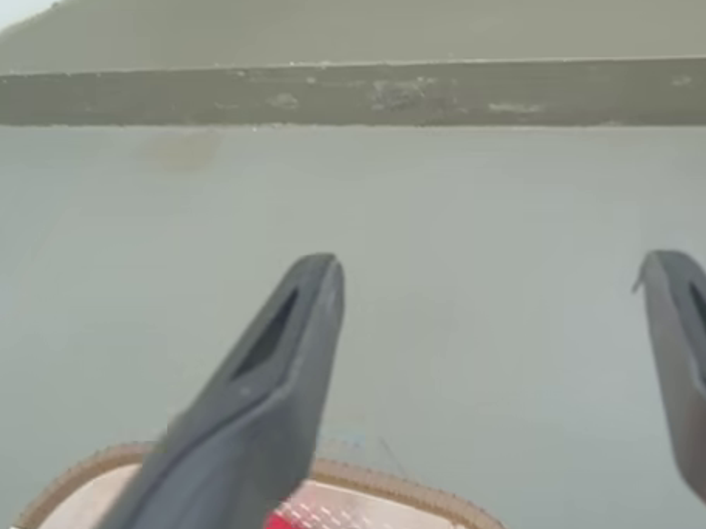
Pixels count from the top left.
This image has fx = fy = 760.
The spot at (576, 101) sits 0.582 m from the camera.
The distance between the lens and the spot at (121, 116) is 0.813 m.
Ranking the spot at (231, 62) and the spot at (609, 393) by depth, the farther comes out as the spot at (231, 62).
